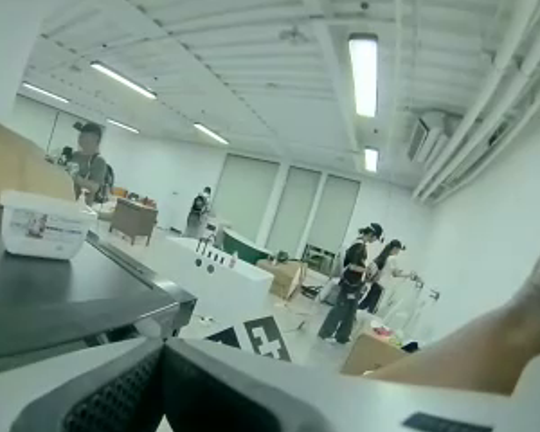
Need depth of the spot at (395, 216) from the camera. Use feet. Answer in a sentence.
The distance between the lens and the spot at (395, 216) is 16 feet.
what depth is the spot at (116, 209) at
Use feet. Answer in a sentence.
The camera depth at the spot at (116, 209) is 15 feet.
Checking: how far is the spot at (98, 116) from my camera right now? Use feet. Answer in a sentence.
The spot at (98, 116) sits 14 feet from the camera.
Estimate the camera's range to the spot at (299, 63). Use feet. Answer in a sentence.
The spot at (299, 63) lies at roughly 9 feet from the camera.
